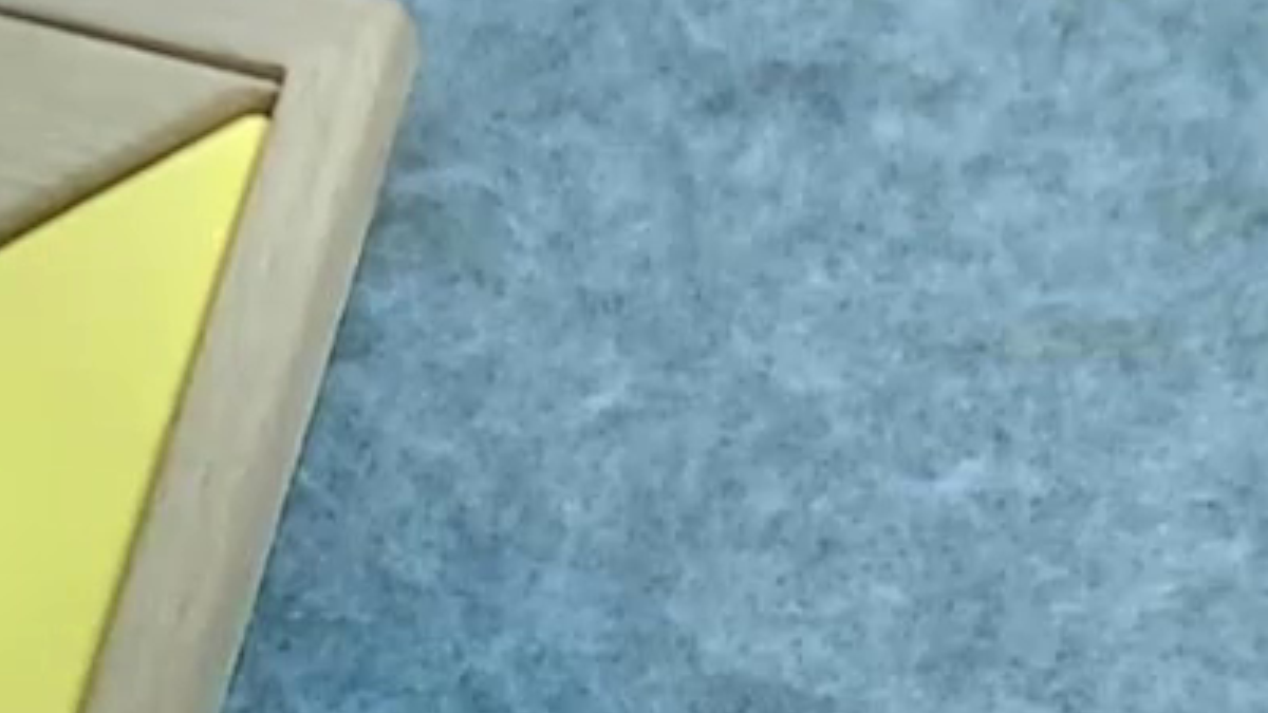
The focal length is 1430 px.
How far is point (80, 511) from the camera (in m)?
0.13
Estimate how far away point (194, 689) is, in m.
0.13
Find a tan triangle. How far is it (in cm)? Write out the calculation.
Location: (26, 118)
Opposite edges: (6, 237), (56, 31)
Apparent span = √((56 - 6)² + (237 - 31)²) = 212 px
Actual span ≈ 2.2 cm
Distance = focal length · actual span / apparent span = 1430 · 2.2 / 212 = 14.8 cm
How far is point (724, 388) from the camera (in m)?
0.14
